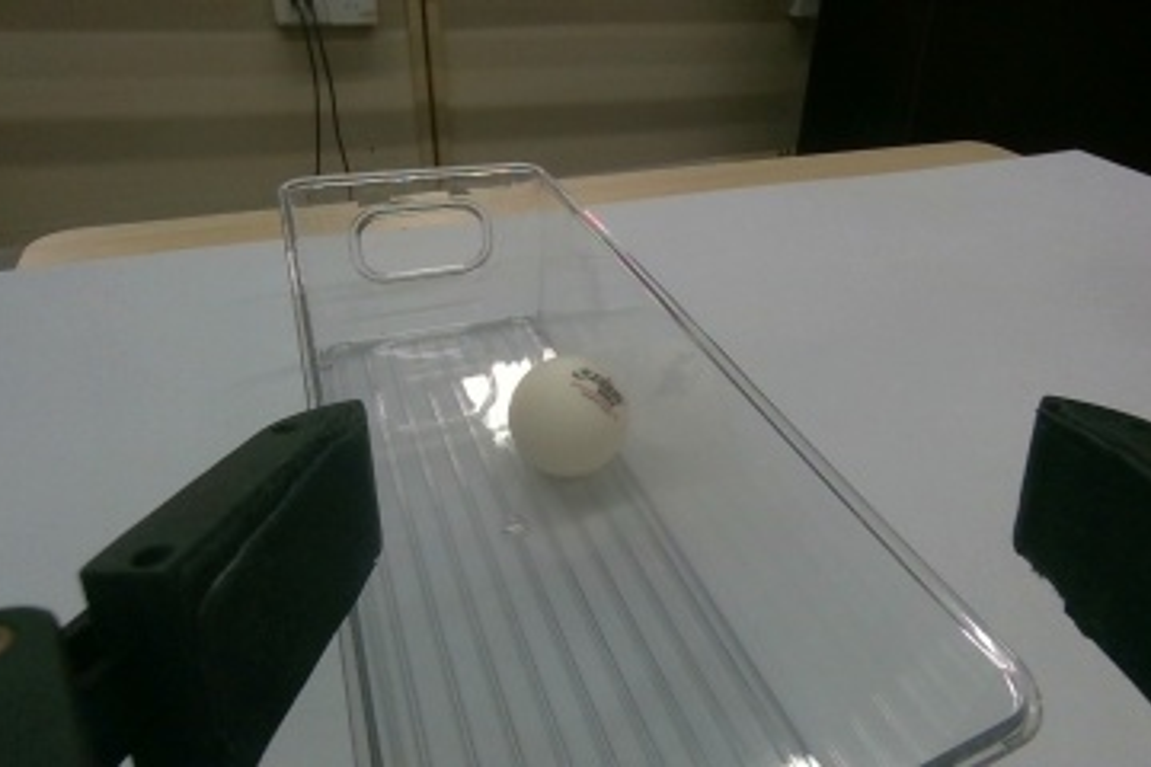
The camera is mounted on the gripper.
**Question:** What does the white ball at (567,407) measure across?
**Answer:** 1.5 inches

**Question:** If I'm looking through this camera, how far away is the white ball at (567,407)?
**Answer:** 8.6 inches

